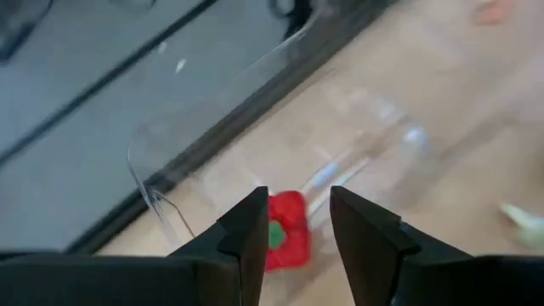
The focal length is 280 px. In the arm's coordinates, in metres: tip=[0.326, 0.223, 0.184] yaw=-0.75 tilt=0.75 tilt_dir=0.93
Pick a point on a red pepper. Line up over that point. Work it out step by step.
Red pepper: pixel (286, 231)
Spot straight below the gripper: (302, 236)
Offset right in the picture ≈ -0.012 m
Offset up in the picture ≈ 0.004 m
Picture right, in the arm's axes = (cos(yaw), sin(yaw)) = (cos(-0.75), sin(-0.75)) = (0.732, -0.682)
Picture up, in the arm's axes = (-sin(yaw), cos(yaw)) = (0.682, 0.732)
Move = offset right * picture right + offset up * picture up = -0.012 * (0.732, -0.682) + 0.004 * (0.682, 0.732) = (-0.006, 0.011) m
Goal = tip + move = (0.326, 0.223) + (-0.006, 0.011) = (0.320, 0.234) m
Length of the move = sqrt((-0.006)^2 + 0.011^2) = 0.013 m
Lined up before the move (within 0.02 m)? 0.013 < 0.02, so yes
